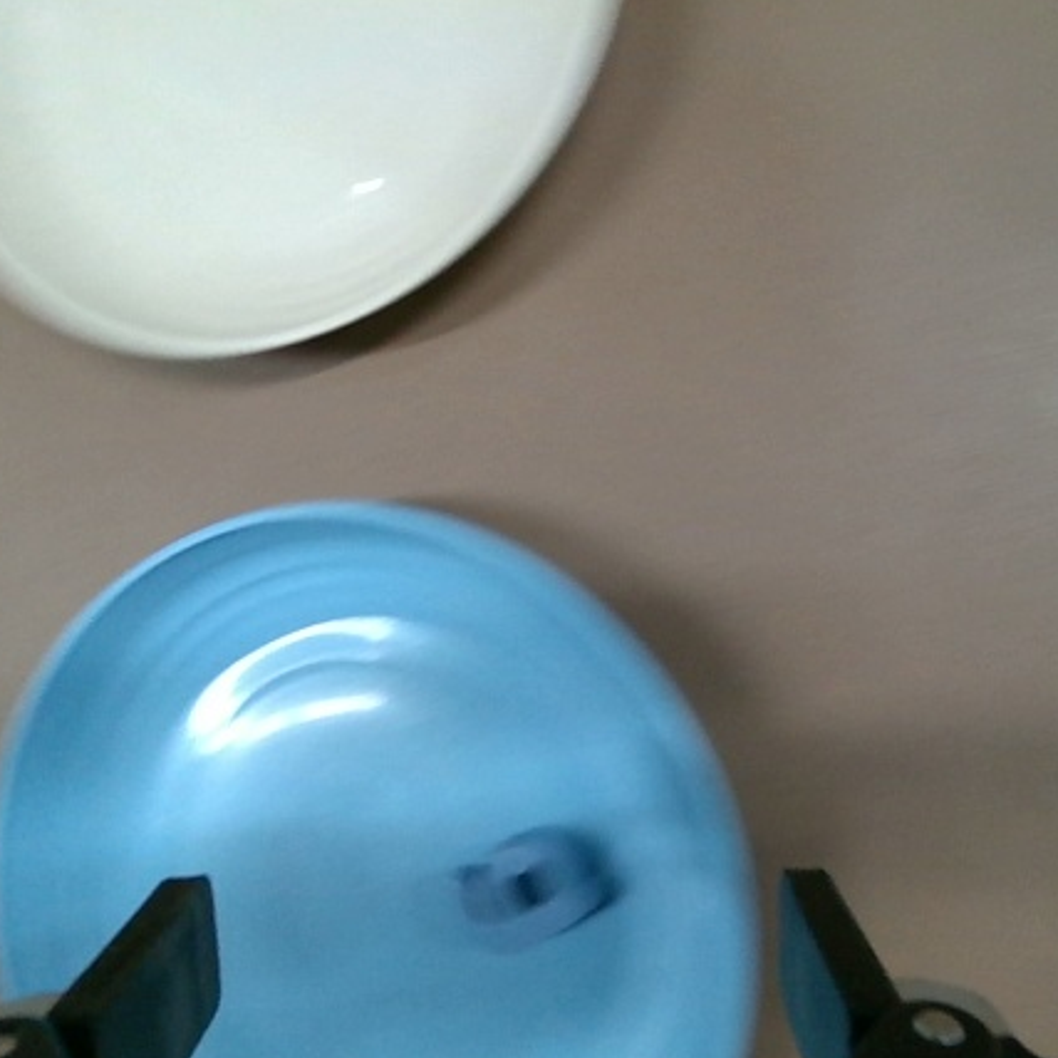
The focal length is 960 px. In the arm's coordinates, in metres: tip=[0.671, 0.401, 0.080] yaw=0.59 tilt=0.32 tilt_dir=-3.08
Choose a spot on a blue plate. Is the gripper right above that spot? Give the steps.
Blue plate: at (444, 794)
Spot straight below the gripper: (599, 792)
Error right in the picture ≈ -0.042 m
Error up in the picture ≈ -0.003 m
Picture right, in the arm's axes = (cos(yaw), sin(yaw)) = (cos(0.59), sin(0.59)) = (0.831, 0.556)
Picture up, in the arm's axes = (-sin(yaw), cos(yaw)) = (-0.556, 0.831)
Move = error right × picture right + error up × picture up = -0.042 × (0.831, 0.556) + (-0.003) × (-0.556, 0.831) = (-0.033, -0.026) m
Target = tip + move = (0.671, 0.401) + (-0.033, -0.026) = (0.638, 0.375) m
Distance to move = √((-0.033)² + (-0.026)²) = 0.042 m
Lined up (within 0.02 m)? 0.042 ≥ 0.02, so no
